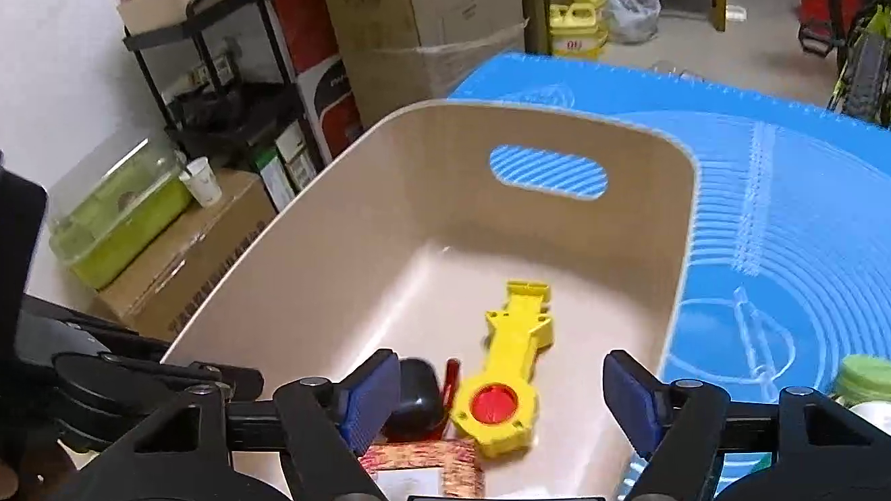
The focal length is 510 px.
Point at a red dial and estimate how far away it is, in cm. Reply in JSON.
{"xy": [494, 404], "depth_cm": 26.3}
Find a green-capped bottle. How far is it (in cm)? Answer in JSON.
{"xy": [873, 389], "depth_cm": 22.4}
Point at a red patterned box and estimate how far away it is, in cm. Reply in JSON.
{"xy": [424, 470], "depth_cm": 20.4}
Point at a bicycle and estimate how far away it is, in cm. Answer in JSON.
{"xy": [877, 41], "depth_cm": 53.8}
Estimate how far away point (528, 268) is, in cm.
35.9
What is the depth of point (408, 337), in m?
0.329
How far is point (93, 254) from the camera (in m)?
0.686
